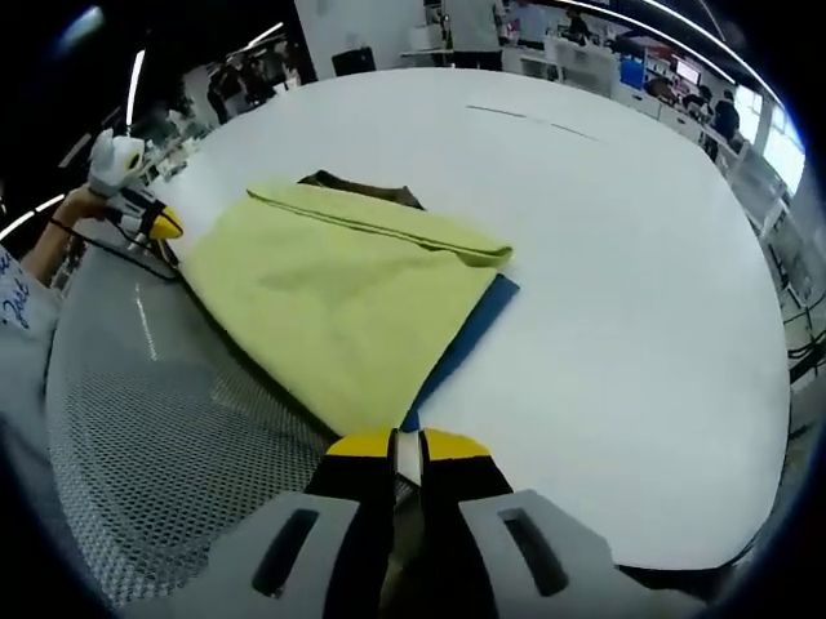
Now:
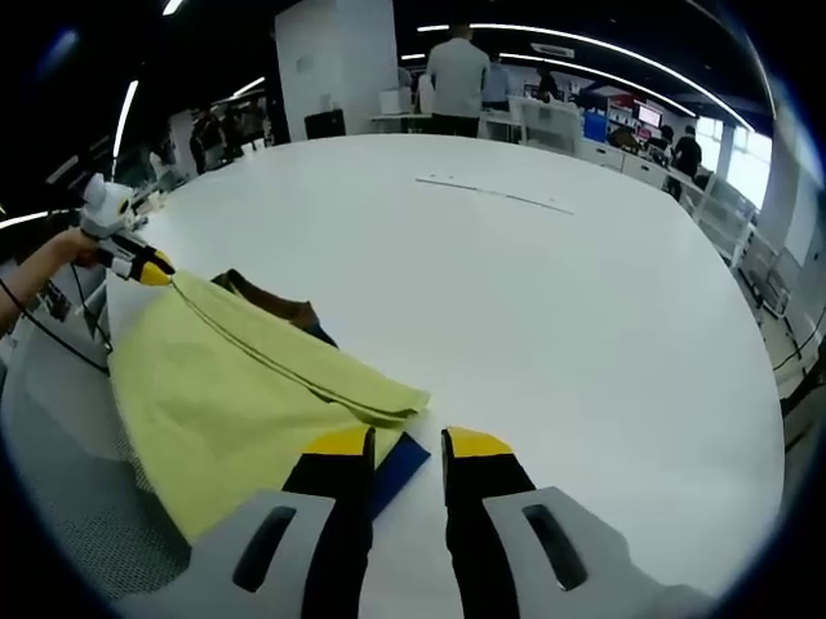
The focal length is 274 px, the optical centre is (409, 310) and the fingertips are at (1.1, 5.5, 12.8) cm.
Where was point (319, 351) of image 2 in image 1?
[422, 216]
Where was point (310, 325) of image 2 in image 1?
[410, 202]
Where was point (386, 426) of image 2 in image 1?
[485, 264]
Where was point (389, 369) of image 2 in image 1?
[479, 229]
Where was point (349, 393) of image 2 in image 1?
[452, 241]
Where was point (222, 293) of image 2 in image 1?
[313, 188]
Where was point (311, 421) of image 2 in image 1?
[424, 262]
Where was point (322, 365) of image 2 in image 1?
[426, 225]
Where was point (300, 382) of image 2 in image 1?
[408, 239]
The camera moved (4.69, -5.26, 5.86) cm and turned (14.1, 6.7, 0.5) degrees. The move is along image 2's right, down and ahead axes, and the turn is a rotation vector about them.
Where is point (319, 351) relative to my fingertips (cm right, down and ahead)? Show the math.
Same point in image 1: (422, 216)
Lens distortion: too large to triangulate
Depth by eye ≈ 18.8 cm
Right of the camera ≈ -6.4 cm
Down from the camera ≈ 3.0 cm
Offset = (right, down, depth) - fingertips = (-6.4, 3.0, 18.8) - (1.1, 5.5, 12.8) = (-7.5, -2.5, 6.0) cm
Would the fingertips close on that exact spot? no
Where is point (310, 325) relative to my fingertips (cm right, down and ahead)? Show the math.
Same point in image 1: (410, 202)
Lens distortion: small
Without the rotation = (410, 202) rotated by (-14.1, -6.7, -0.5) degrees = (378, 274)
Shift in x = 378 - 310 = 68 px
Pixels from centre = 378 - 409 = -31 px
Depth = (focal length · move right - pixels from centre · move ahead) / shift = (274 · 4.69 - (-31) · 5.86) / 68 = (1285.06 - (-181.66)) / 68 = 1466.72 / 68 = 21.6 cm
Right of the camera ≈ -8.2 cm
Down from the camera ≈ 1.3 cm
Offset = (right, down, depth) - fingertips = (-8.2, 1.3, 21.6) - (1.1, 5.5, 12.8) = (-9.3, -4.2, 8.8) cm
Would the fingertips close on that exact spot? no
